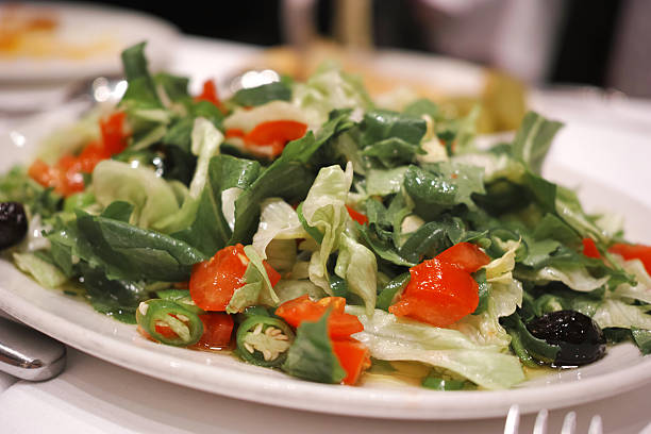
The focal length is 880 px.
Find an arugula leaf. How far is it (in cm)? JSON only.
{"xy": [129, 250], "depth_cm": 30.0}
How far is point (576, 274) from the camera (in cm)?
31.2
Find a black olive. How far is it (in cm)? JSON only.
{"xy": [570, 336], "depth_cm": 27.9}
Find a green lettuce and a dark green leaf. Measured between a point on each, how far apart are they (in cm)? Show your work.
Green lettuce: at (438, 349), depth: about 27.8 cm
Dark green leaf: at (284, 177), depth: about 30.8 cm
Gap in the image plane: about 7.5 cm
Depth gap = 30.8 - 27.8 = 3.0 cm
Distance = sqrt(gap in the image plane^2 + depth gap^2) = sqrt(7.5^2 + 3.0^2) = 8.1 cm
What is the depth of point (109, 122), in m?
0.359
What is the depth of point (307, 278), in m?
0.300
